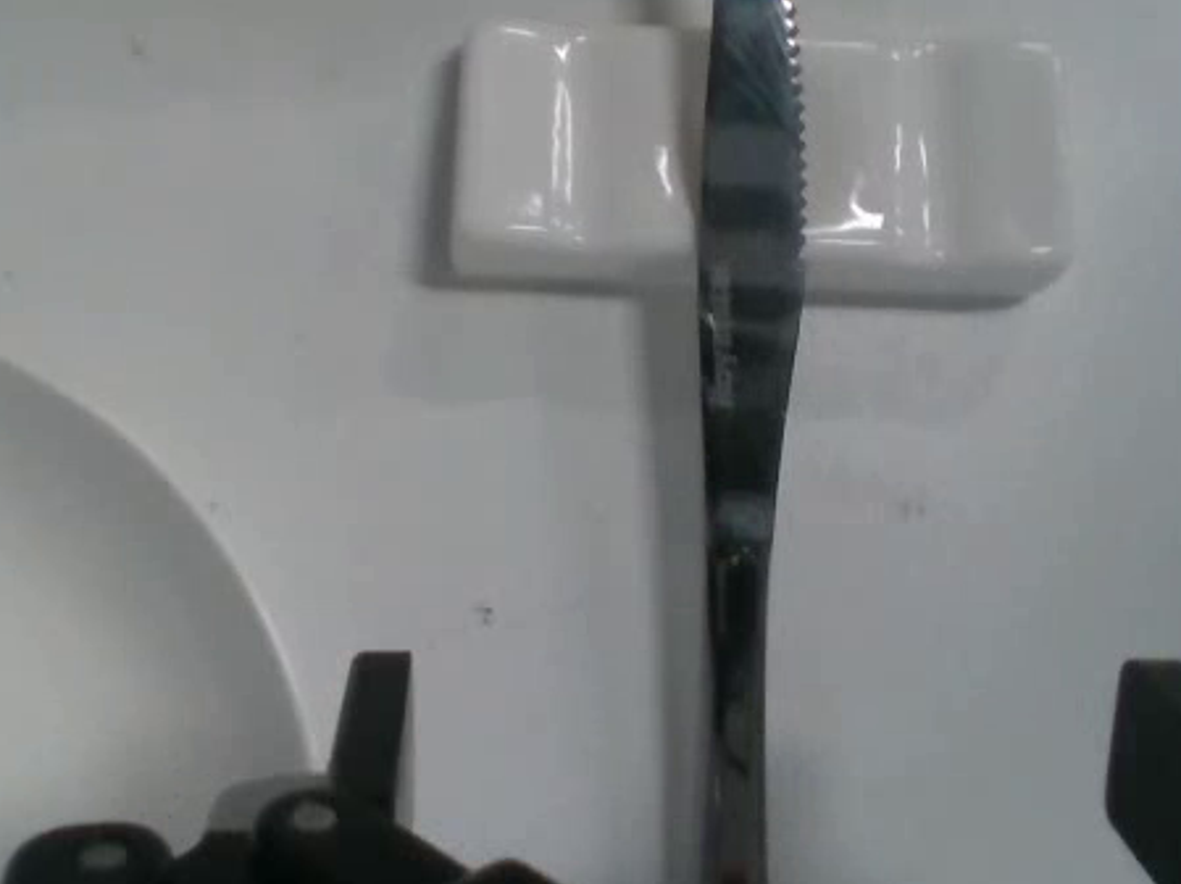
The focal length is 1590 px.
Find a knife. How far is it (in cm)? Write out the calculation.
Position in the image: (748, 414)
Endpoints: (700, 382), (790, 382)
Size in the image = 790 - 700 = 90 px
Physical size: about 1.4 cm
Distance = focal length * physical size / size in the image = 1590 * 1.4 / 90 = 24.7 cm
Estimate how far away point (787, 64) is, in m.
0.256
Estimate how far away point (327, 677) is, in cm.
26.3
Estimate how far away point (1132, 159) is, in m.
0.278
